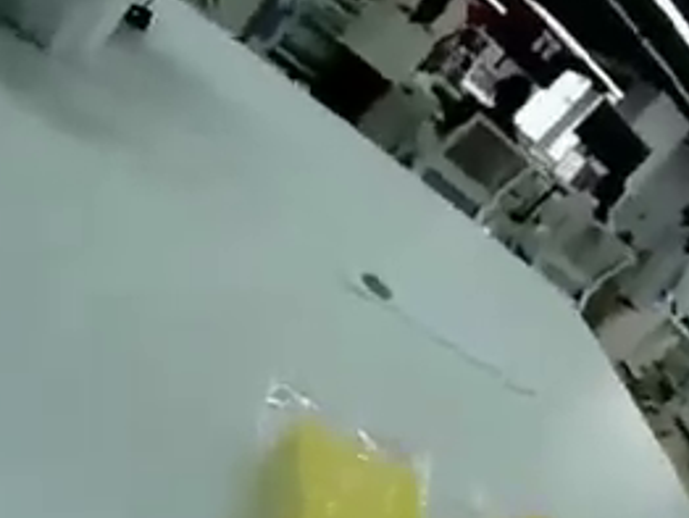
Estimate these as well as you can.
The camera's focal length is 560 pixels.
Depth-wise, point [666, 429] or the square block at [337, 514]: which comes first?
the square block at [337, 514]

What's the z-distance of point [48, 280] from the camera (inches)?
12.2in

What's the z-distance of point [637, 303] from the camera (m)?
3.589m

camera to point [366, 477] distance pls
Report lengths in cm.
30.6cm

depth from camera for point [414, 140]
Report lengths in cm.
313.1cm

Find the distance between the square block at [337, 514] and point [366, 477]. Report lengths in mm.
42mm

